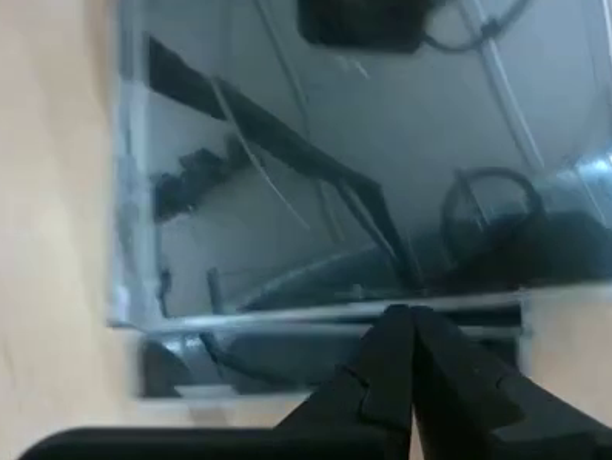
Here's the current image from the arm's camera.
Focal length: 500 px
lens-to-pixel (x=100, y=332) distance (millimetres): 185
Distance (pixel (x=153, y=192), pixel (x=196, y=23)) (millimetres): 57
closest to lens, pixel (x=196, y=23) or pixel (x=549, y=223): pixel (x=549, y=223)
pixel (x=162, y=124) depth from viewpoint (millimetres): 169
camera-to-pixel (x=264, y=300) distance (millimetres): 147
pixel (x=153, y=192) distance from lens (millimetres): 167
